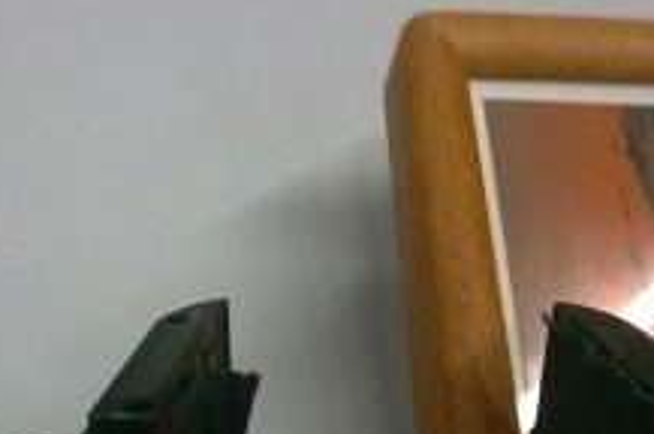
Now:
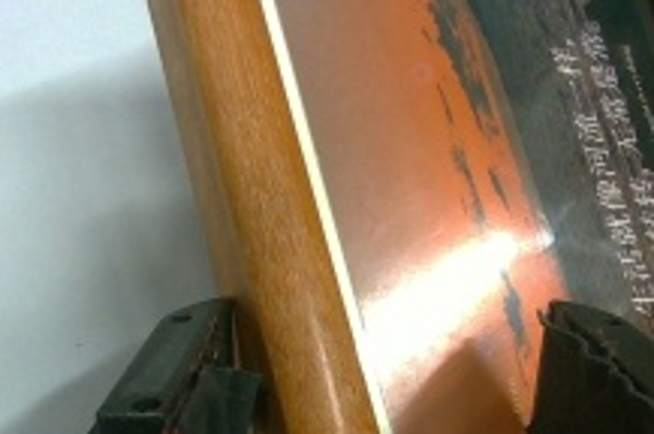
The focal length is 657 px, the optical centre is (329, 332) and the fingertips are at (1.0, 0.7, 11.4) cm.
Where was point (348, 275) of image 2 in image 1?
[517, 338]
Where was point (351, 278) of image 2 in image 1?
[519, 341]
